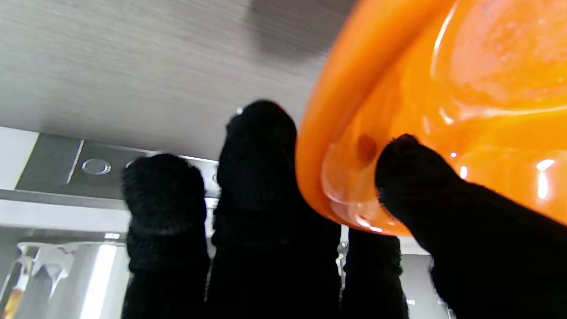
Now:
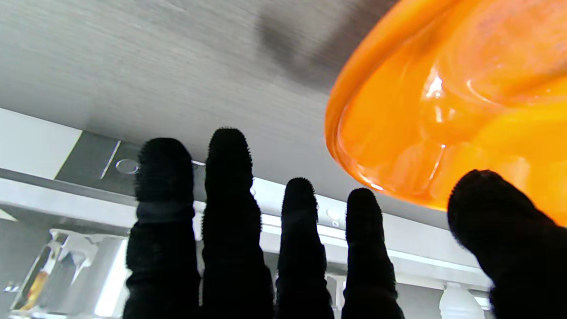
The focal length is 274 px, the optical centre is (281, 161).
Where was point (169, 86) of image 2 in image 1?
[119, 78]
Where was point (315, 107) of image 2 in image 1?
[286, 90]
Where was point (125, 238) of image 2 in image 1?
[103, 243]
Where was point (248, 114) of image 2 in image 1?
[214, 102]
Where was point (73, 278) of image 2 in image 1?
[51, 292]
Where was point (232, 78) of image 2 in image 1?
[187, 65]
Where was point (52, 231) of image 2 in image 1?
[20, 245]
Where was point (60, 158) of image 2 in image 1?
[18, 166]
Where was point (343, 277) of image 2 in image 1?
hidden
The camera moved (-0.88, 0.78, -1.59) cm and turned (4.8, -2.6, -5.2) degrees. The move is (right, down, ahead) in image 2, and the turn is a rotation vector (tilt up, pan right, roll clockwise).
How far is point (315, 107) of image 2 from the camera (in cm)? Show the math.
Same point in image 1: (286, 90)
Lens distortion: small
Without the rotation = (286, 90) rotated by (-4.8, 2.6, 5.2) degrees = (304, 115)
Shift in x = 304 − 315 = -11 px
Pixels from centre = 304 − 281 = 23 px
Depth = (focal length × move right − pixels from centre × move ahead) ÷ shift = (274 × (-0.88) − 23 × (-1.59)) ÷ (-11) = (-241.12 − (-36.57)) ÷ (-11) = -204.55 ÷ (-11) = 18.6 cm
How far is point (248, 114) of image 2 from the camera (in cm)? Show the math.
Same point in image 1: (214, 102)
Lens distortion: small
Without the rotation = (214, 102) rotated by (-4.8, 2.6, 5.2) degrees = (232, 121)
Shift in x = 232 − 248 = -16 px
Pixels from centre = 232 − 281 = -49 px
Depth = (focal length × move right − pixels from centre × move ahead) ÷ shift = (274 × (-0.88) − (-49) × (-1.59)) ÷ (-16) = (-241.12 − 77.91) ÷ (-16) = -319.03 ÷ (-16) = 19.9 cm
